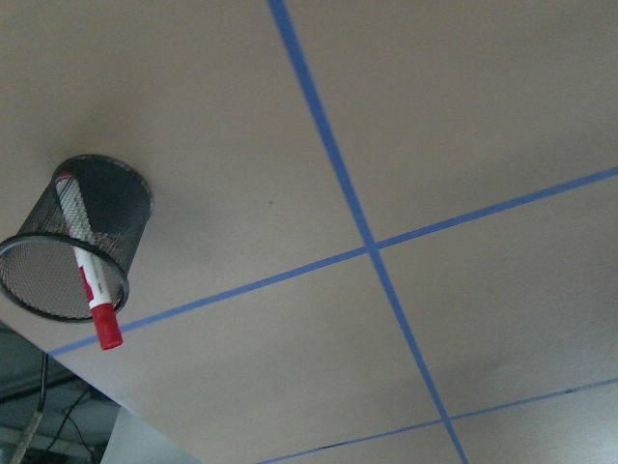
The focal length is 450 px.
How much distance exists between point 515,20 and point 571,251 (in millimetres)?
255

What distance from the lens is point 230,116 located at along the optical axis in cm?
33.6

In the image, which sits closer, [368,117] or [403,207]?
[368,117]

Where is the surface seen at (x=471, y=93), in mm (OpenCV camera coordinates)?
(119, -103, 328)

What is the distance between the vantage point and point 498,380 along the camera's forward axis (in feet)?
2.04

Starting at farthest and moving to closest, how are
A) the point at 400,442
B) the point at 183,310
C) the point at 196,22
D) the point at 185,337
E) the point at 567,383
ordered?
1. the point at 400,442
2. the point at 567,383
3. the point at 185,337
4. the point at 183,310
5. the point at 196,22

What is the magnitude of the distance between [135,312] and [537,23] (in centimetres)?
45.7

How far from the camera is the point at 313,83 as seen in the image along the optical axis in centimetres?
32.1

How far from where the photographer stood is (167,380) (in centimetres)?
59.1

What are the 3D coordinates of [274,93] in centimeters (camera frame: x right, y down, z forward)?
(-2.5, -10.2, 32.5)

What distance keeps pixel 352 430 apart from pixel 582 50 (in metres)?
0.61

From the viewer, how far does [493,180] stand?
38.4 cm

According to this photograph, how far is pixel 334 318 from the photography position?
0.51m

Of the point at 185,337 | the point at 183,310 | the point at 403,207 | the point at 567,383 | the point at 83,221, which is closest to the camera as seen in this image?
the point at 83,221

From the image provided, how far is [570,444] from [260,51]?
0.84 metres

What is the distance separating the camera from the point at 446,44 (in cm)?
30.4

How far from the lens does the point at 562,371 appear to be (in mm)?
608

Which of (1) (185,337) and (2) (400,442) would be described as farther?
(2) (400,442)

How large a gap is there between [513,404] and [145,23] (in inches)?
27.03

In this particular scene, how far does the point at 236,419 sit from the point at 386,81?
0.55 meters

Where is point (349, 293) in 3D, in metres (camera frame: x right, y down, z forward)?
(0.043, 0.064, 0.483)

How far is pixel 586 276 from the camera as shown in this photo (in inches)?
18.73

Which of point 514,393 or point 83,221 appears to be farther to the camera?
point 514,393
